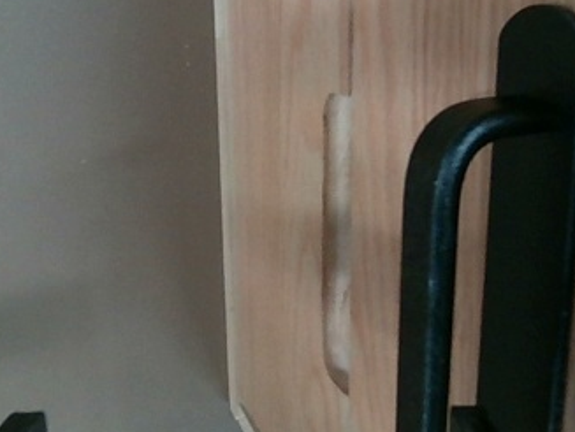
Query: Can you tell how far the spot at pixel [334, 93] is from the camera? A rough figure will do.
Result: around 25 cm
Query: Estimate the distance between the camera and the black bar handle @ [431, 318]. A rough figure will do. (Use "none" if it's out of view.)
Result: around 15 cm
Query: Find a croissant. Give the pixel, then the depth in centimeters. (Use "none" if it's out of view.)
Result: none
